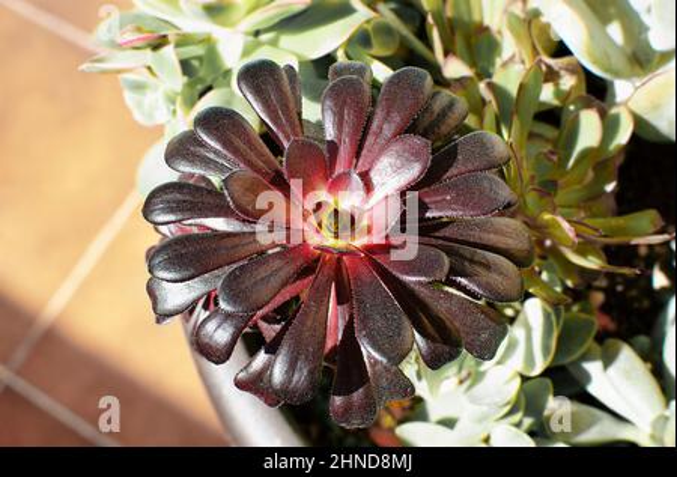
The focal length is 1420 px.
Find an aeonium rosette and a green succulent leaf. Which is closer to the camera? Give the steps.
Aeonium rosette: pixel (337, 235), depth ≈ 55.0 cm
Green succulent leaf: pixel (525, 106), depth ≈ 63.1 cm
Comparison: 55.0 < 63.1
Closer to the camera: aeonium rosette
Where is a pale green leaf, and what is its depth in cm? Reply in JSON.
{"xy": [587, 425], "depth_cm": 68.8}
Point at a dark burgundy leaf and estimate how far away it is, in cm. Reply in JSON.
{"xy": [304, 342], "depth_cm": 53.1}
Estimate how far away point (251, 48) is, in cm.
63.7
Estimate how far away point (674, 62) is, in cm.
67.2
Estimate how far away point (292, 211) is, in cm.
55.0
